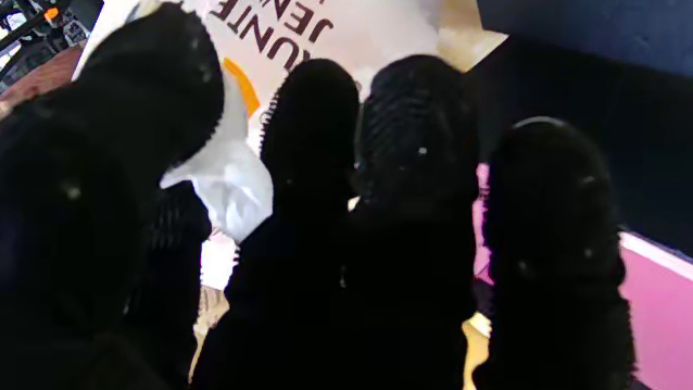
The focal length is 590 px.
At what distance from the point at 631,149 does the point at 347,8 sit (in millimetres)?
104

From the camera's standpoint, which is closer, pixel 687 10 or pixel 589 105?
pixel 687 10

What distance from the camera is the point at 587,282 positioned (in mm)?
125

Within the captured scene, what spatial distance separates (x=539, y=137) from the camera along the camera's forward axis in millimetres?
124

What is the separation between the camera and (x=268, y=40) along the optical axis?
210 millimetres

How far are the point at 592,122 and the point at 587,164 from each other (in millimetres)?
110

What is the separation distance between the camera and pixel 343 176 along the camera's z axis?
13.4cm

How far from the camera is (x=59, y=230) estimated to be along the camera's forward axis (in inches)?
2.29

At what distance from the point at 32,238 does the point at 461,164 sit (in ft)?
0.285

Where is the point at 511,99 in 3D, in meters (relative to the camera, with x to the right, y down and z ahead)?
(0.061, -0.038, 0.244)

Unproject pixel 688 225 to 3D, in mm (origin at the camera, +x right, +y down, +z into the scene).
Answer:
(93, 7, 191)

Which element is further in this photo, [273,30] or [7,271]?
[273,30]

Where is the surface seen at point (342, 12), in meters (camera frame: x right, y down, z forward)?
(-0.002, -0.067, 0.217)

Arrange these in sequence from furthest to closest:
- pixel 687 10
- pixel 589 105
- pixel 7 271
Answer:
pixel 589 105, pixel 687 10, pixel 7 271

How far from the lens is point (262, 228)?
13.1 cm

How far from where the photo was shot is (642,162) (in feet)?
0.683

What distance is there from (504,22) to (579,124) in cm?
5.0

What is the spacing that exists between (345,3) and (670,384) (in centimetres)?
20.0

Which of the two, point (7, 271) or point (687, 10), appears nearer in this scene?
point (7, 271)

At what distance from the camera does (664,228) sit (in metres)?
0.192

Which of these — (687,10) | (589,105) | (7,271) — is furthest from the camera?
(589,105)

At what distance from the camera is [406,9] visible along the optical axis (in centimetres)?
23.0
